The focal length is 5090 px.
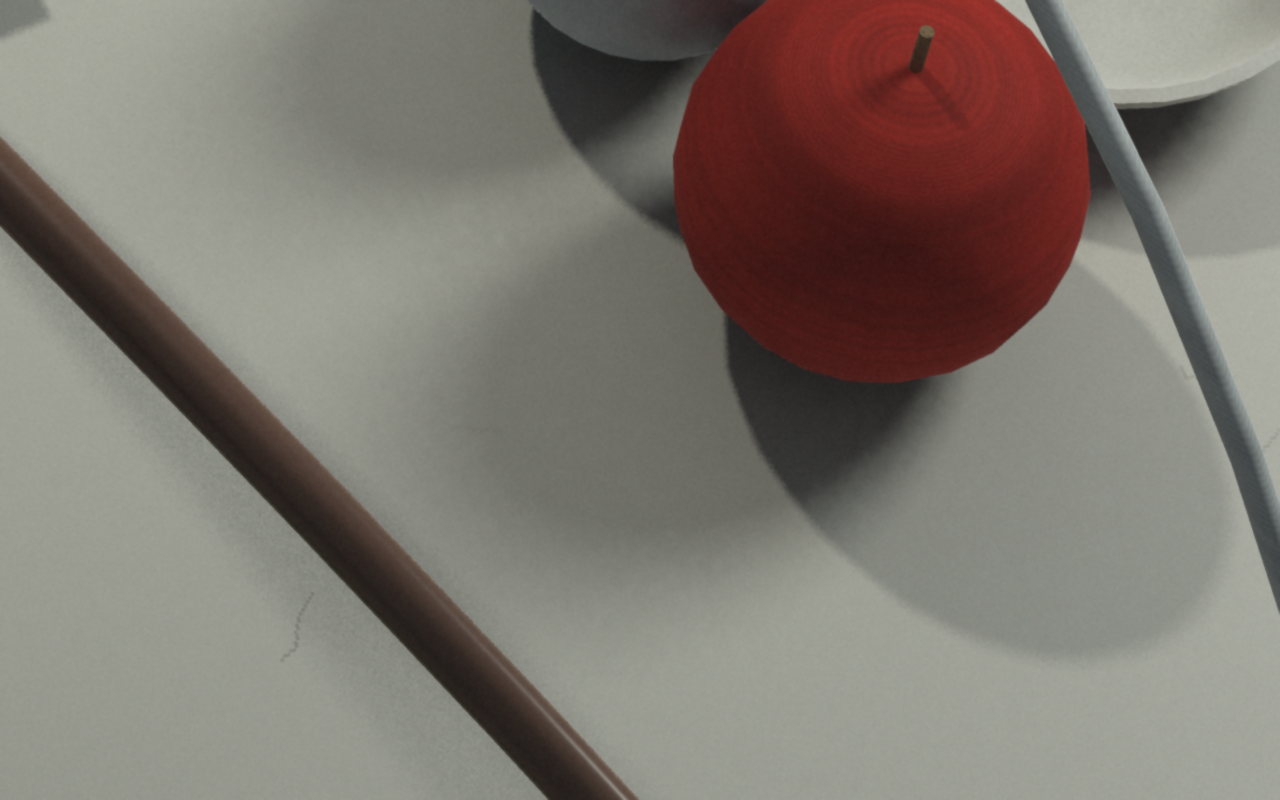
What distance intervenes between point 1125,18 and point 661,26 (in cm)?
9.8

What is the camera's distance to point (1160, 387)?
2.942ft

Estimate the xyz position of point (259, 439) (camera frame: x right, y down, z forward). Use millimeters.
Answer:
(-46, 5, 620)

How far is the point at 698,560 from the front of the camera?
86.6cm

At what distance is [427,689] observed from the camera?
2.777 feet

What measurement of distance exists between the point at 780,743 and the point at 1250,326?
0.124m

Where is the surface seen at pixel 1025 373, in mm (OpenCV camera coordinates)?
(68, -5, 895)

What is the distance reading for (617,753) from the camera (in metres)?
0.845

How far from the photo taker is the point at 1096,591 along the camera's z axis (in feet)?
2.866

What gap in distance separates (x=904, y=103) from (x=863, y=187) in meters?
0.016

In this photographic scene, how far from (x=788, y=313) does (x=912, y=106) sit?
0.041 metres

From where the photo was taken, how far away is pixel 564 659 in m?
0.853

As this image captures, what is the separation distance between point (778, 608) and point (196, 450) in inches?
4.03

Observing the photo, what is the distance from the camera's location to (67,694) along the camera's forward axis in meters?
0.837

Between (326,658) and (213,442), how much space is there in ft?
0.742

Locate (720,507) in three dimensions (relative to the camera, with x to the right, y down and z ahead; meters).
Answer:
(0.014, 0.018, 0.872)

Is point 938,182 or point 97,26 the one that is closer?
point 938,182

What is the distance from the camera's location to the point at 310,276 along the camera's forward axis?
885 millimetres

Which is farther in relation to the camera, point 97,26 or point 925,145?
point 97,26

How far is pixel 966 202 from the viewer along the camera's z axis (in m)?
0.840
